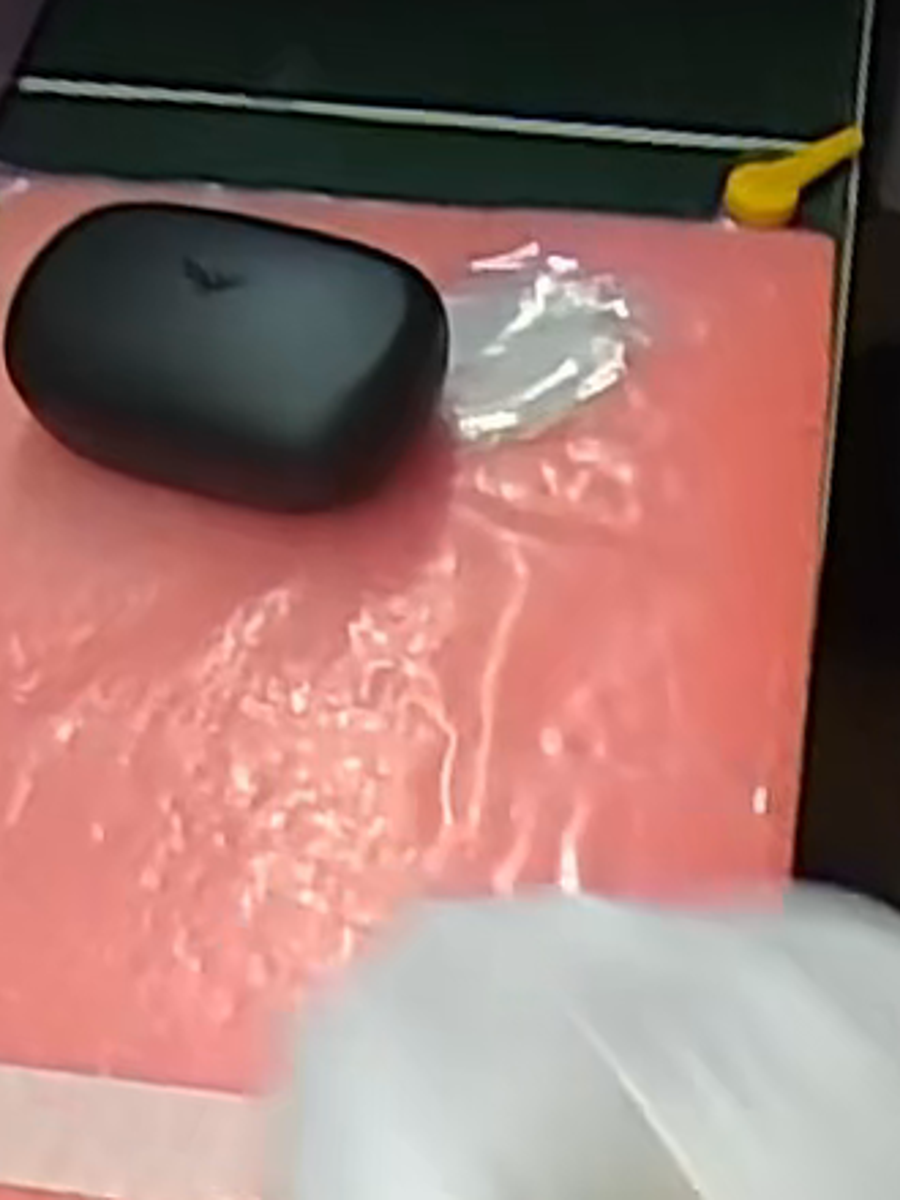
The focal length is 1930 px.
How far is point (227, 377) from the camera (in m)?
0.36
